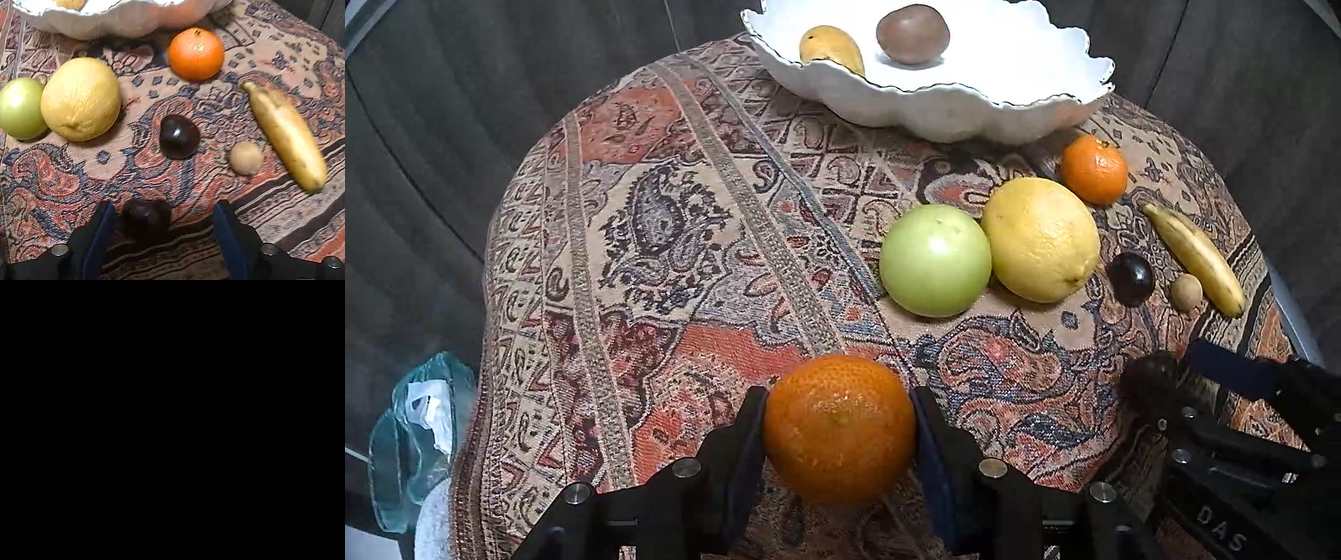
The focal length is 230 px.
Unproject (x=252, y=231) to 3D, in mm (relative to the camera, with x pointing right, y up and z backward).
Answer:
(34, -39, -88)

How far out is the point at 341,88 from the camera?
0.662ft

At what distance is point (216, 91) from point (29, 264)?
0.175 m

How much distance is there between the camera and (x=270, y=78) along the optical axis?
0.652ft

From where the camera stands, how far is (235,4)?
268mm

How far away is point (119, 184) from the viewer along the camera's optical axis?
14.2 cm

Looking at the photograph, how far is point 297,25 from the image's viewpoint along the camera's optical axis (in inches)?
10.09

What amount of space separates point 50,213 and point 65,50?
0.538ft

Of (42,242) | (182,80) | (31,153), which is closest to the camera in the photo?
(42,242)

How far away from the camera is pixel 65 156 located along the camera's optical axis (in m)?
0.151

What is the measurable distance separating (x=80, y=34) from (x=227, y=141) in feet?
0.512

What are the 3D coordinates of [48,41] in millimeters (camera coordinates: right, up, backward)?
(-139, 113, -215)

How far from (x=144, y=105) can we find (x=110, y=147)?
42 millimetres

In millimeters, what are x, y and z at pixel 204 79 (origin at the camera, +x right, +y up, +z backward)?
(27, 51, -186)

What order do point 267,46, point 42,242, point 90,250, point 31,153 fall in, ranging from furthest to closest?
point 267,46, point 31,153, point 42,242, point 90,250

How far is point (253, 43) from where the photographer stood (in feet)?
0.727

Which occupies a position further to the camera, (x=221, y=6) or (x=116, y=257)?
(x=221, y=6)

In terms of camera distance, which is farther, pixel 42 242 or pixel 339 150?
pixel 339 150

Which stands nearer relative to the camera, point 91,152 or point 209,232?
point 209,232

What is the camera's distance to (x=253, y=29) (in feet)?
0.738

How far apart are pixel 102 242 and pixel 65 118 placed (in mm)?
75

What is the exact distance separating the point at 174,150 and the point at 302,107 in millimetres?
128

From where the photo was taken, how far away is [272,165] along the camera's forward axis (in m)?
0.154
